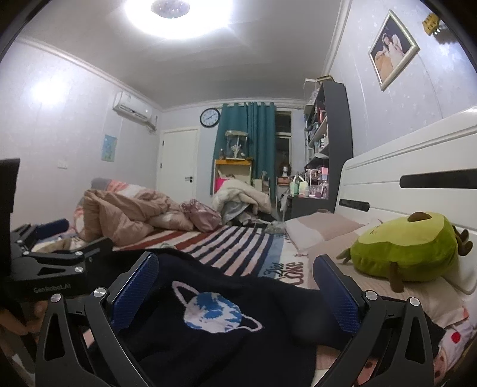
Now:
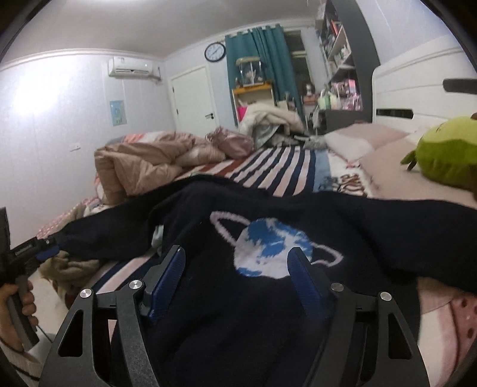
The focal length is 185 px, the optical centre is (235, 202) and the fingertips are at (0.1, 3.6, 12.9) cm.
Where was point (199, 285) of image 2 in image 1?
[158, 326]
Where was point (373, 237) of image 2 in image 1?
[288, 315]
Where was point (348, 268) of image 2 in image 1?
[264, 334]
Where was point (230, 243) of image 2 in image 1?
[183, 304]
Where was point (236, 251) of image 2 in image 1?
[186, 310]
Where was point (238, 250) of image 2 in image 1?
[188, 310]
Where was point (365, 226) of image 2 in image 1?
[285, 308]
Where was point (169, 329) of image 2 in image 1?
[136, 347]
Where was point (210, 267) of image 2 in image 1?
[167, 317]
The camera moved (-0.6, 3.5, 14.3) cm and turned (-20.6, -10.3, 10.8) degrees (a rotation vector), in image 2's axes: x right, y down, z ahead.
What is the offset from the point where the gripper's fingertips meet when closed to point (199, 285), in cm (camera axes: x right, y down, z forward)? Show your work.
Same point in image 1: (158, 326)
Lens distortion: too large to triangulate
Depth: about 23.8 cm
Right of the camera: about -5.1 cm
Down from the camera: about 11.8 cm
Offset = (right, down, depth) - fingertips = (-5.1, 11.8, 23.8) - (0.1, 3.6, 12.9) = (-5.2, 8.2, 10.9) cm
Between the fingers? no
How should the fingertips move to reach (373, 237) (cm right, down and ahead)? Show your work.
Same point in image 1: (288, 315)
Lens distortion: too large to triangulate
Depth: about 23.2 cm
Right of the camera: about 22.3 cm
Down from the camera: about 5.7 cm
Offset = (right, down, depth) - fingertips = (22.3, 5.7, 23.2) - (0.1, 3.6, 12.9) = (22.2, 2.1, 10.3) cm
Between the fingers? no
